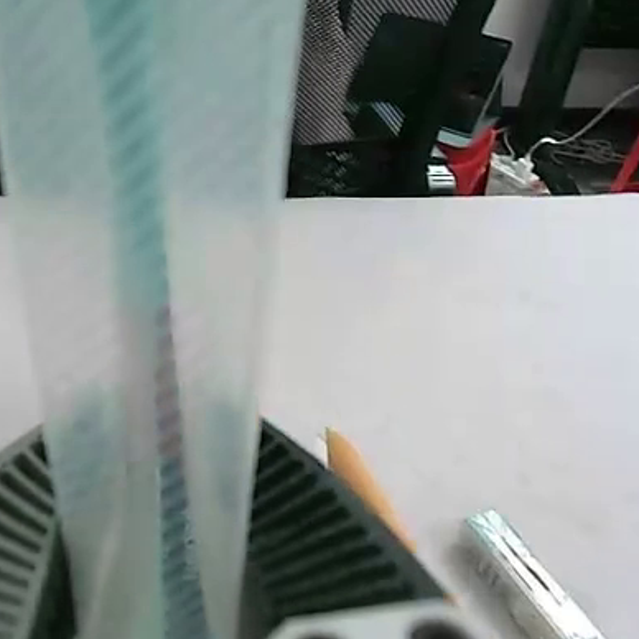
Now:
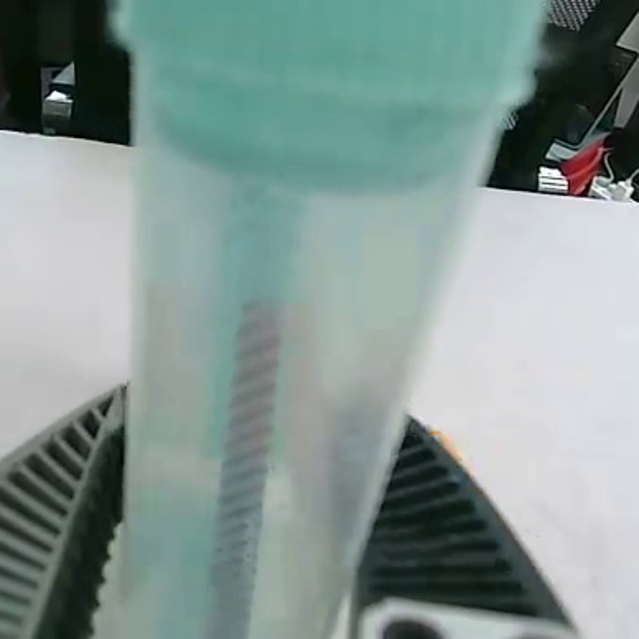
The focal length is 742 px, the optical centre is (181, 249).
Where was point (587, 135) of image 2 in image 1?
[477, 123]
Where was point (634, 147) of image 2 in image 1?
[529, 122]
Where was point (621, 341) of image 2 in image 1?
[495, 330]
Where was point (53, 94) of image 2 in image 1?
out of view
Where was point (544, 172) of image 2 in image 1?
[432, 170]
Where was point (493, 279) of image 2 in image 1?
[379, 286]
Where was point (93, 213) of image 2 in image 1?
[3, 271]
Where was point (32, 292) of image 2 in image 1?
out of view
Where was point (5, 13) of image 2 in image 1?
out of view
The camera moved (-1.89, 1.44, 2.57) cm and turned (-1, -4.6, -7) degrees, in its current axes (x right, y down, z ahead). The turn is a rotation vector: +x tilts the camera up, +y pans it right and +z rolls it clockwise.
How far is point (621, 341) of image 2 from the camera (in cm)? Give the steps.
In image 1: (495, 330)
Lens distortion: small
Corrected for the turn = (495, 330) rotated by (1, 4.6, 7) degrees = (555, 362)
Disparity in x = 555 - 621 = -66 px
Pixels from centre = 555 - 181 = 374 px
Depth = (focal length * move right - pixels from centre * move ahead) / disparity = (742 * (-1.89) - 374 * 2.57) / (-66) = (-1402.38 - 961.18) / (-66) = -2363.56 / (-66) = 35.8 cm
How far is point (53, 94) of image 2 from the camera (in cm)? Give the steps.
In image 1: out of view, so can't triangulate
Estimated depth: about 73.2 cm
